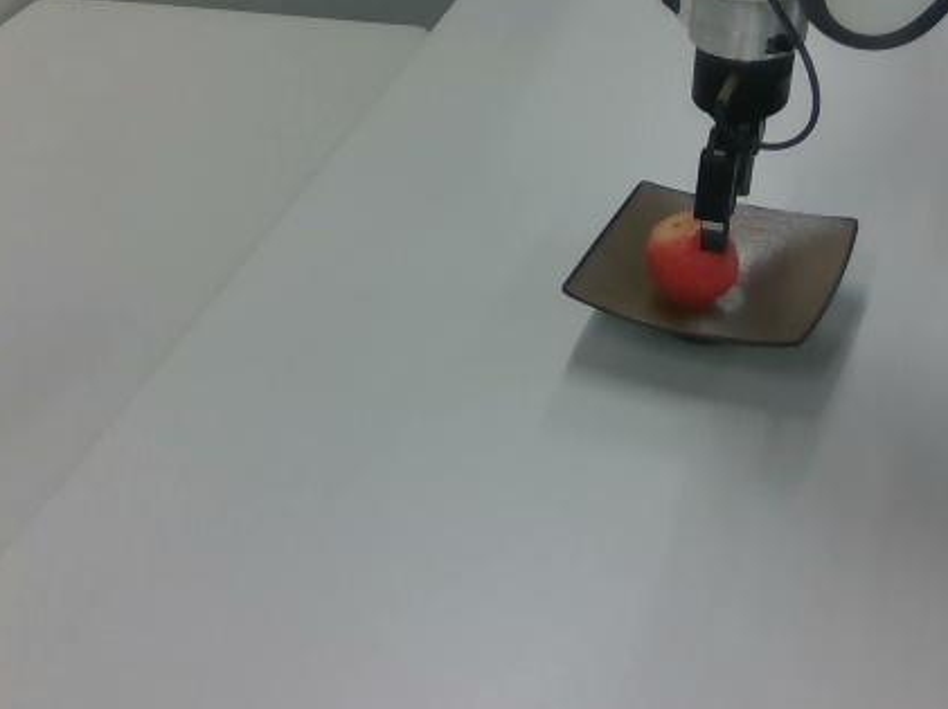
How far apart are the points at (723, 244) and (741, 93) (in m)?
0.133
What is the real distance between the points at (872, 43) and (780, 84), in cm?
14.3
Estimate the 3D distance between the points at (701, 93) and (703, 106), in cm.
1.1
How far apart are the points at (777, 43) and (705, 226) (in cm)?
16.2
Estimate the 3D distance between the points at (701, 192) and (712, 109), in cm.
6.4
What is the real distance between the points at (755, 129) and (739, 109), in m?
0.061
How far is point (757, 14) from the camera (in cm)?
99.2
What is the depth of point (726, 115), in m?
1.057
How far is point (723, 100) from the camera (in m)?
1.050
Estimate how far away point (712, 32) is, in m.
1.017
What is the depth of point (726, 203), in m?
1.064
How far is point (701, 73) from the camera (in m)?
1.058
